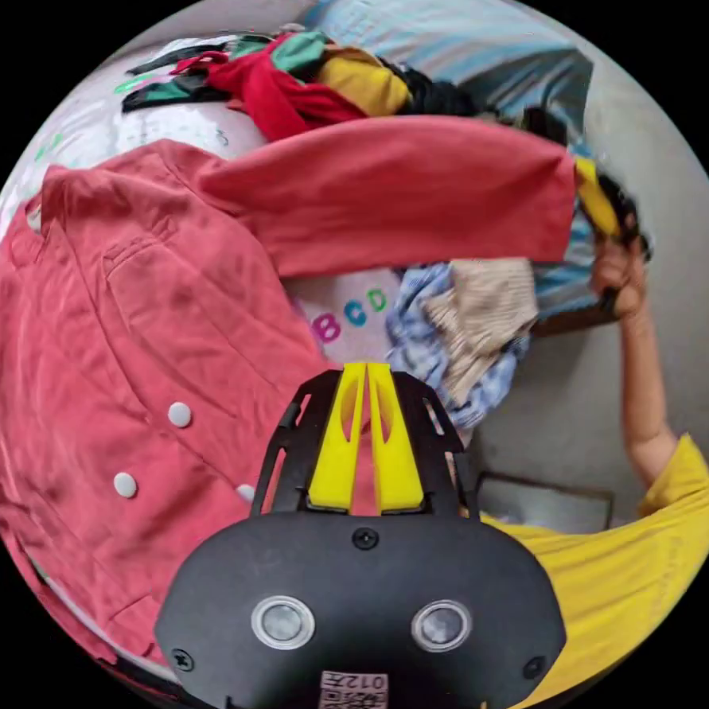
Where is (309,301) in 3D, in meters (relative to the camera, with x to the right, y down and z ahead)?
(-0.081, -0.097, 0.396)

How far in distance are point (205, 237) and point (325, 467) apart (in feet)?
1.110

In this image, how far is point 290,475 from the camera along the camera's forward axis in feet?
0.213

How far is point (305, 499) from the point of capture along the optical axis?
0.061 metres

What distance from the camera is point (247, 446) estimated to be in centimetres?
24.3

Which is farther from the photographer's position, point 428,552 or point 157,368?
point 157,368

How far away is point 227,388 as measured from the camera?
0.244 metres

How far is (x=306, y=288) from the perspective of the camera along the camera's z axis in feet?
1.298

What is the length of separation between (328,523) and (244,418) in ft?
0.791

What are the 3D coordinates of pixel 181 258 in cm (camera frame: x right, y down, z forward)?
(-22.7, -13.0, 22.7)

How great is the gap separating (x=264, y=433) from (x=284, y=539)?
9.52 inches

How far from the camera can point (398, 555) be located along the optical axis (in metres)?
0.039

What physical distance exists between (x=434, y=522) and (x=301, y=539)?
0.034 meters

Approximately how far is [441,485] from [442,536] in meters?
0.021

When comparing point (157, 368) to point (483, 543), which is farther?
point (157, 368)

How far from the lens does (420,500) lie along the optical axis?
0.190ft

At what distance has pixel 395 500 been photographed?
59mm

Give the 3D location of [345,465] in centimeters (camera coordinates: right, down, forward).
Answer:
(-0.3, 3.7, 7.0)

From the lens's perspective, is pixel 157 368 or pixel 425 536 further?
pixel 157 368

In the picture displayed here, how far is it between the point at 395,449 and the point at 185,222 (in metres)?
0.376

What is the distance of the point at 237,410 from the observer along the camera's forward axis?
0.245 metres
